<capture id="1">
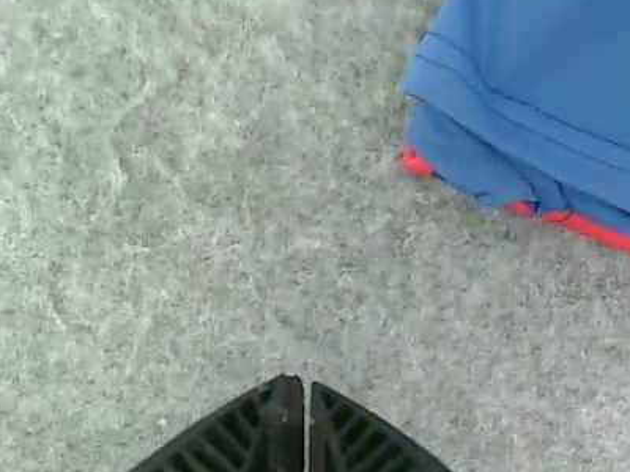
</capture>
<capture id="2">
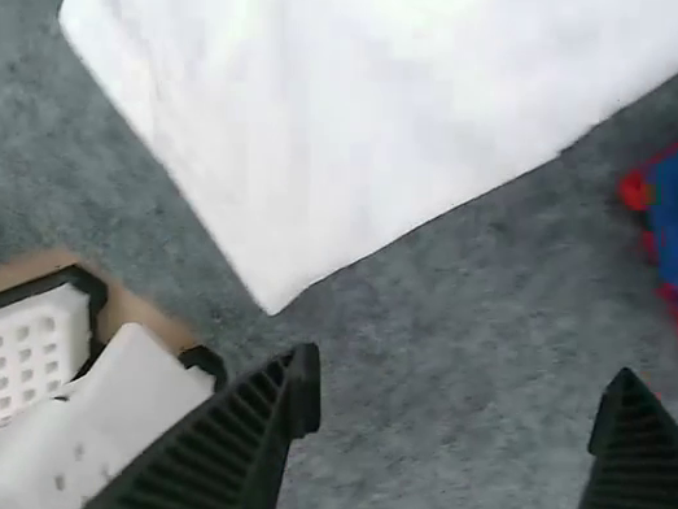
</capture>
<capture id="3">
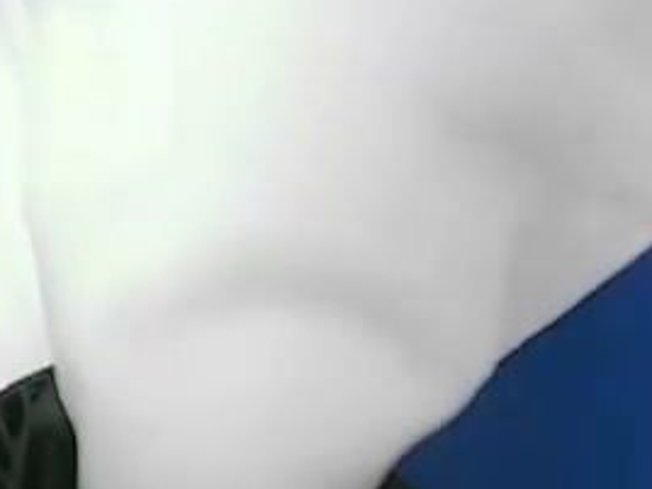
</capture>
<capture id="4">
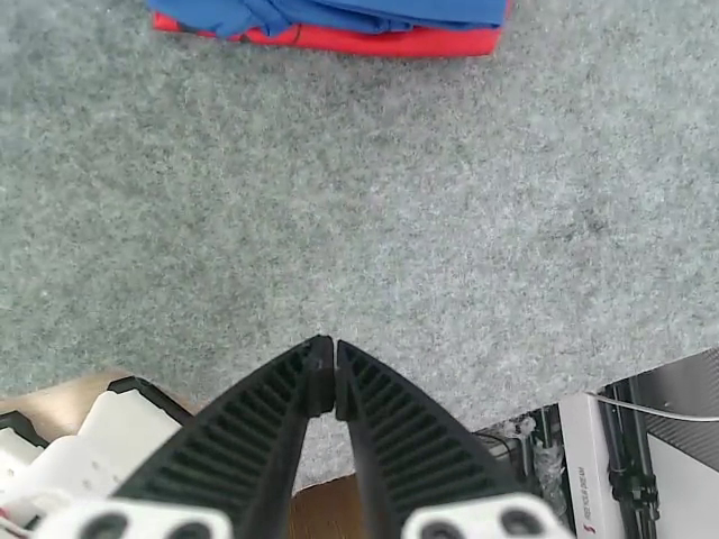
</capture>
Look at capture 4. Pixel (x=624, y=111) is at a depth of 28 cm.
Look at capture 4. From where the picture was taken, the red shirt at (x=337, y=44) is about 22 cm away.
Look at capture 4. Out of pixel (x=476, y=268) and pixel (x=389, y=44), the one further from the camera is pixel (x=476, y=268).
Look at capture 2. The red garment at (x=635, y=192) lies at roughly 18 cm from the camera.
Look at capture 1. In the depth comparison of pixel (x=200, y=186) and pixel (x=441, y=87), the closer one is pixel (x=441, y=87).
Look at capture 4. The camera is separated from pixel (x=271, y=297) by 25 cm.
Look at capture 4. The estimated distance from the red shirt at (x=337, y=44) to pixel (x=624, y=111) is 16 cm.
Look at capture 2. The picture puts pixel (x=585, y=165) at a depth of 19 cm.
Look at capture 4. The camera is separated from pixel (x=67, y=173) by 22 cm.
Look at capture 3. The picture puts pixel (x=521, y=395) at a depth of 25 cm.
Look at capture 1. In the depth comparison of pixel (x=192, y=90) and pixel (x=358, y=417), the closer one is pixel (x=358, y=417).
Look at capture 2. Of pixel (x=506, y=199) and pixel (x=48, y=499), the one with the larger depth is pixel (x=506, y=199).
